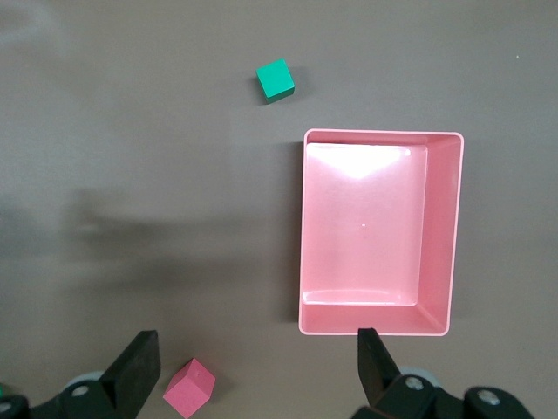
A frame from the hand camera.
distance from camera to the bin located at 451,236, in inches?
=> 21.4
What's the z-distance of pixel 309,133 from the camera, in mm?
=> 524
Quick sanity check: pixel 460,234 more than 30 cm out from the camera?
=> Yes
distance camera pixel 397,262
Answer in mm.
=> 629
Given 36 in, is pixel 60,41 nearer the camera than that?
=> Yes
